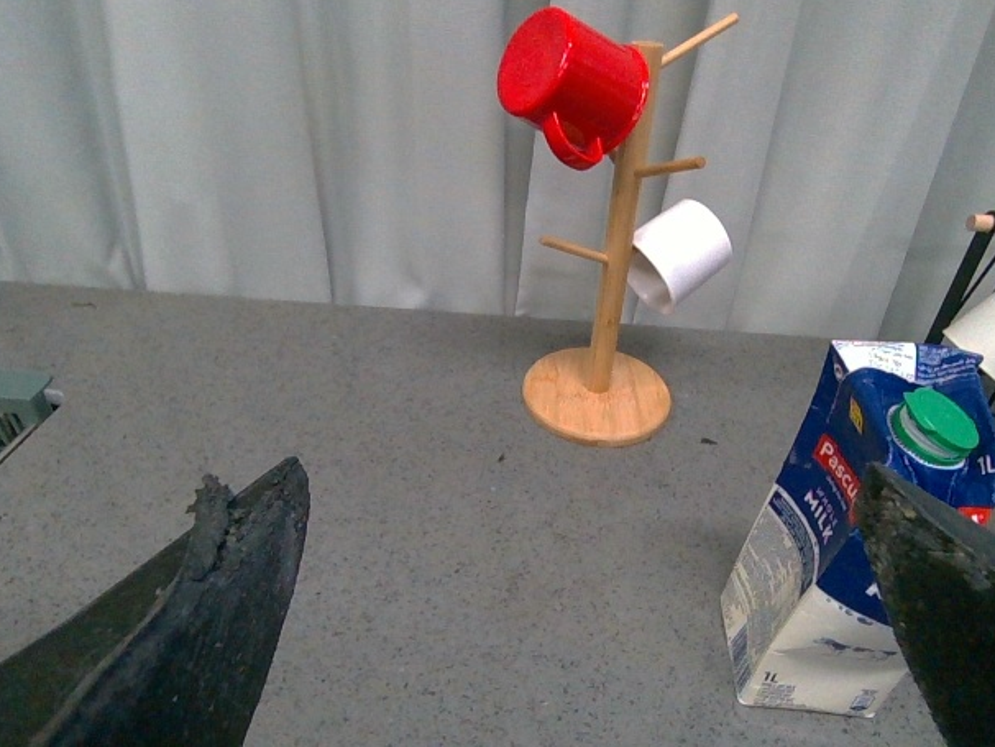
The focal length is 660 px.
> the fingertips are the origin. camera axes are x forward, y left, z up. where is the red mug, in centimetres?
(27.8, -2.6, 18.4)
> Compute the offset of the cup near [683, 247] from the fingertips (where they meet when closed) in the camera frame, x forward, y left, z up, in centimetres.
(39.9, -11.9, 11.0)
